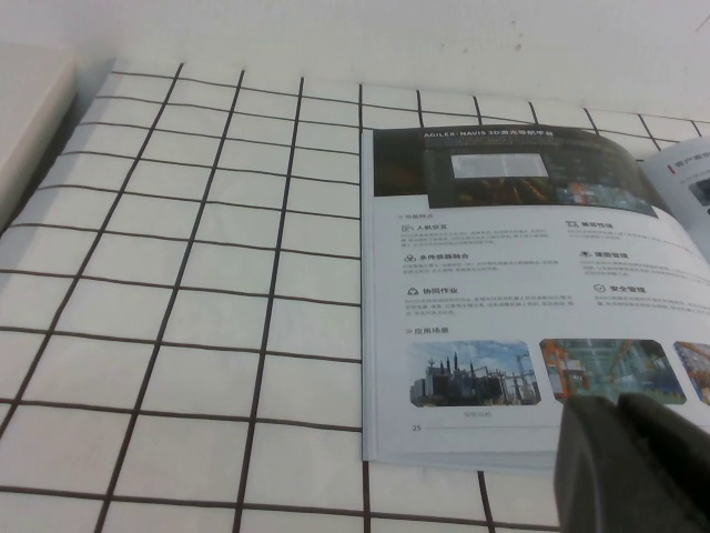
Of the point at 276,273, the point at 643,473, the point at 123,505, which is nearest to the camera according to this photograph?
the point at 643,473

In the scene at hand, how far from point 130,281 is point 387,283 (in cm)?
13.6

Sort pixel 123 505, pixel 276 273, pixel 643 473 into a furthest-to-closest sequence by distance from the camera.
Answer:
pixel 276 273, pixel 123 505, pixel 643 473

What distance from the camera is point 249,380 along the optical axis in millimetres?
306

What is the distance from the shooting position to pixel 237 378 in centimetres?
30.6

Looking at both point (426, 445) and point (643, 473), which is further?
point (426, 445)

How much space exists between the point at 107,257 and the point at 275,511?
0.577ft

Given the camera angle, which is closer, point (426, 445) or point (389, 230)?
point (426, 445)

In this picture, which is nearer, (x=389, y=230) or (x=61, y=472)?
(x=61, y=472)

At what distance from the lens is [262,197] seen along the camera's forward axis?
0.423 m

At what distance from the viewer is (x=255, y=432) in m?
0.285

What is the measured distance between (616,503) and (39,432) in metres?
0.253

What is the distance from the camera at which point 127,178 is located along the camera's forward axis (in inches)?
16.68

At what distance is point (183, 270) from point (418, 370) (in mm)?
137

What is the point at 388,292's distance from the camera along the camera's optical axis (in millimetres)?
363

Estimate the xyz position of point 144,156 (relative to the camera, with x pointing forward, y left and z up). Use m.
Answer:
(0.445, 0.136, 0.079)

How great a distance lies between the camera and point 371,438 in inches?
11.36

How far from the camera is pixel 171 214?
0.398 meters

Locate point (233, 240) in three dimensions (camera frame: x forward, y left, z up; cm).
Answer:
(38.5, 6.7, 2.0)

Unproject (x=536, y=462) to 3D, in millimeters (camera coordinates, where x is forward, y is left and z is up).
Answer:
(289, -80, -80)

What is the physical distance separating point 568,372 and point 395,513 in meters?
0.119

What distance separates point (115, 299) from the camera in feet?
1.108

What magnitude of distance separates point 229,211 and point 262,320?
0.097 meters
